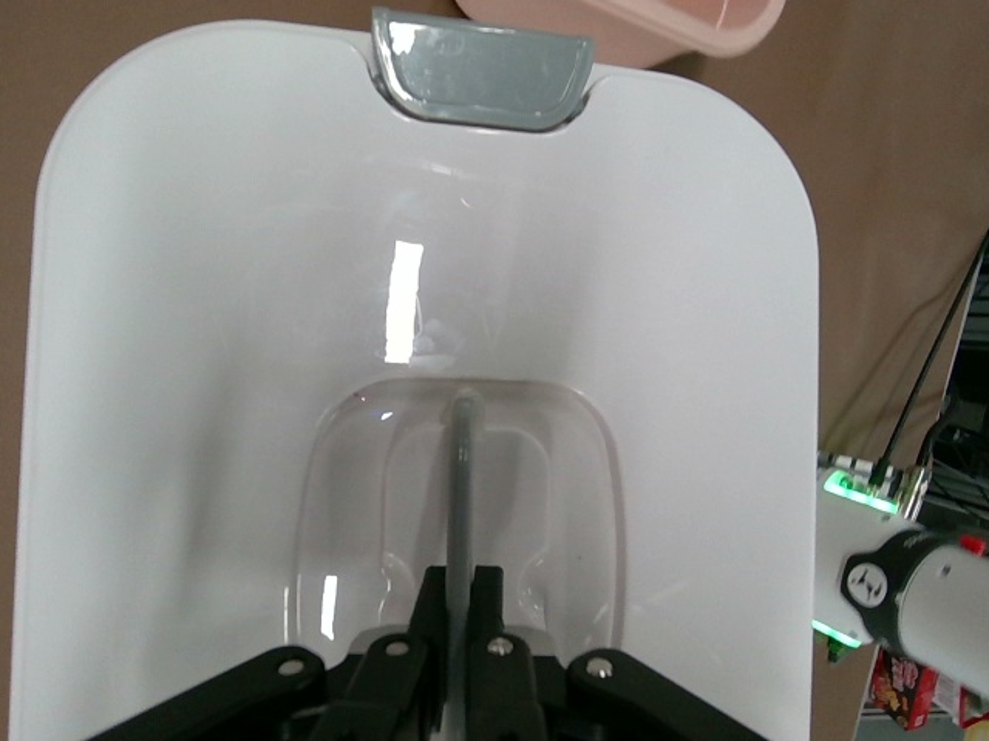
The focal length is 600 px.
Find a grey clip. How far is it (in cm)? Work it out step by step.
Pixel: (448, 70)
Edges: (375, 59), (583, 90)
Apparent span = √((583 − 375)² + (90 − 59)²) = 210 px
True span ≈ 6.0 cm
Depth = focal length × true span / apparent span = 600 × 6.0 / 210 = 17.1 cm
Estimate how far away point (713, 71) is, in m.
0.553
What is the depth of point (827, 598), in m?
0.591
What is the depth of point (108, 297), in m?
0.159
